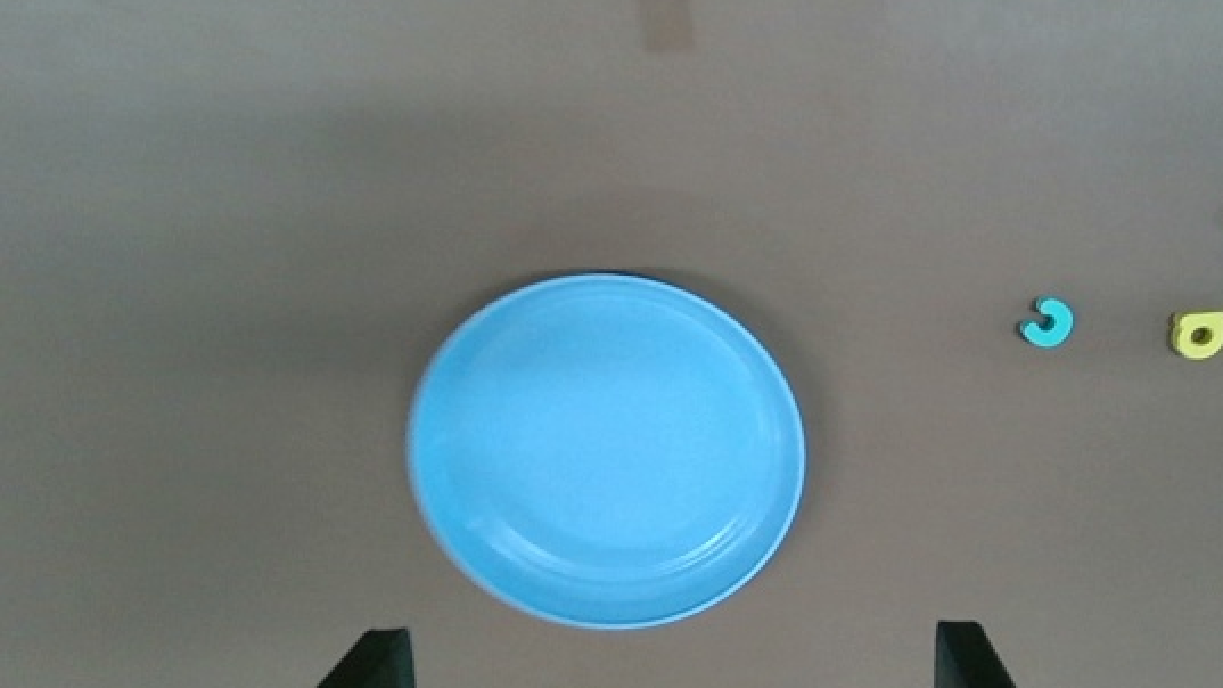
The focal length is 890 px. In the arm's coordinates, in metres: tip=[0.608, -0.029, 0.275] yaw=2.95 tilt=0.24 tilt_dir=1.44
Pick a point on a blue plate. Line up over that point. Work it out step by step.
Blue plate: at (609, 433)
Spot straight below the gripper: (705, 252)
Gap right in the picture ≈ -0.053 m
Gap up in the picture ≈ -0.095 m
Picture right, in the arm's axes = (cos(yaw), sin(yaw)) = (cos(2.95), sin(2.95)) = (-0.982, 0.190)
Picture up, in the arm's axes = (-sin(yaw), cos(yaw)) = (-0.190, -0.982)
Move = gap right * picture right + gap up * picture up = -0.053 * (-0.982, 0.190) + (-0.095) * (-0.190, -0.982) = (0.070, 0.083) m
New position = tip + move = (0.608, -0.029) + (0.070, 0.083) = (0.678, 0.054) m
Length of the move = sqrt(0.070^2 + 0.083^2) = 0.109 m
Lined up to begin with (within 0.02 m)? 0.109 >= 0.02, so no
